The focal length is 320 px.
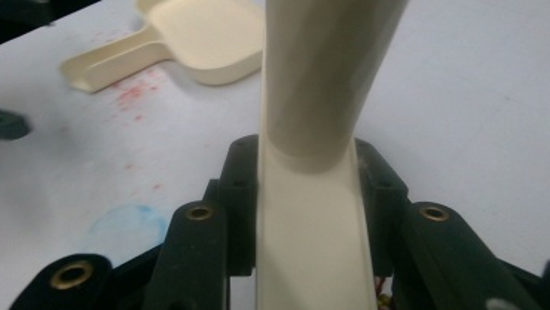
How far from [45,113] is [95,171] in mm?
89

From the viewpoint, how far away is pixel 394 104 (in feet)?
0.72

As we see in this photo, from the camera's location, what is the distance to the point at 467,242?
0.06 metres

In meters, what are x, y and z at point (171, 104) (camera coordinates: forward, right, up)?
(0.246, -0.079, 0.039)

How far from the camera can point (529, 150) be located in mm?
187

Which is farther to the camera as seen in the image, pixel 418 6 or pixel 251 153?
pixel 418 6

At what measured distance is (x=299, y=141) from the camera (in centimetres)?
8.9

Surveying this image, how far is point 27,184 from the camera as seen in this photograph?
0.705ft

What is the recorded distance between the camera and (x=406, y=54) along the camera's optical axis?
251 mm

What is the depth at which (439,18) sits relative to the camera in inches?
10.79

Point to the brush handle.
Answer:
[323, 79]

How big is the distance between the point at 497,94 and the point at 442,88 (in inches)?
1.35

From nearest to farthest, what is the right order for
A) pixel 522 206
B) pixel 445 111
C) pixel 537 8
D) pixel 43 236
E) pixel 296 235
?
1. pixel 296 235
2. pixel 522 206
3. pixel 43 236
4. pixel 445 111
5. pixel 537 8

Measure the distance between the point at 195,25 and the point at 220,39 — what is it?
39mm

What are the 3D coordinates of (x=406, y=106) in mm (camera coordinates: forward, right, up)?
(218, 89, 33)

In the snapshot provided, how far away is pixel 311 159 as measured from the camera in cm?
9.3

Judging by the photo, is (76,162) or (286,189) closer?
(286,189)

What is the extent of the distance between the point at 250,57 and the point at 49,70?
196mm
